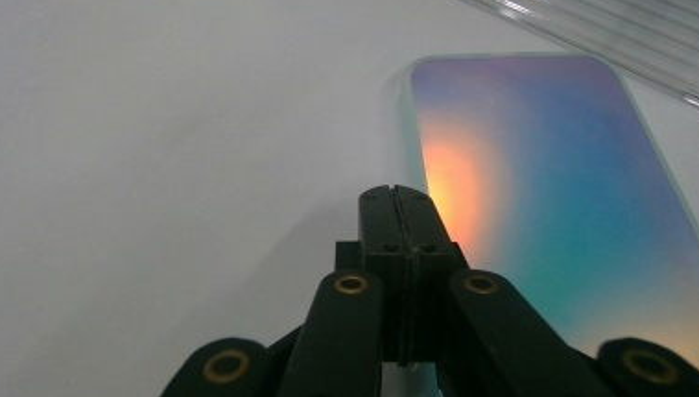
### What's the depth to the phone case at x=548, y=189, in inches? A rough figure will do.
5 in.

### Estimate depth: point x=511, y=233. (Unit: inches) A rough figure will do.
4 in.

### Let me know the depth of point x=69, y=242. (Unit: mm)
112 mm.

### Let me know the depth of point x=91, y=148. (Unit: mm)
127 mm.

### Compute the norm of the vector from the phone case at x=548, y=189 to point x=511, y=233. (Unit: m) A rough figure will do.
0.02 m.

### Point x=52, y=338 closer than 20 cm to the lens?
Yes.

